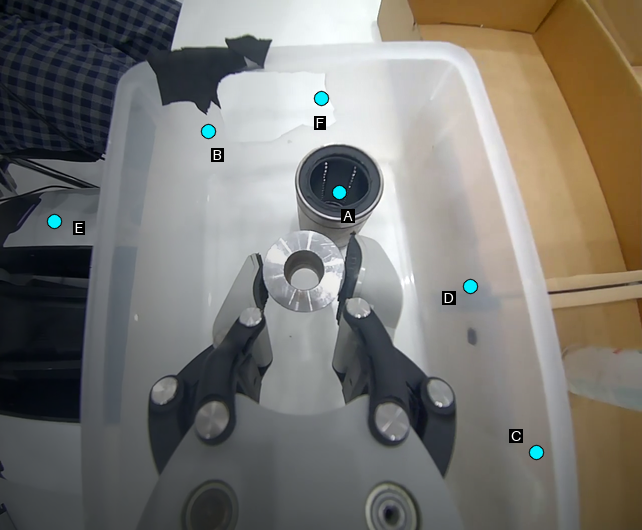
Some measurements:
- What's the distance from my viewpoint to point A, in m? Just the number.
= 0.160
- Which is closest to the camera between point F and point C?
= point C
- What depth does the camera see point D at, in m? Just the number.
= 0.132
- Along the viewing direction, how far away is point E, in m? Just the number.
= 0.436
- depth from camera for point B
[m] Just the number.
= 0.172
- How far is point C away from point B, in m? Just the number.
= 0.260
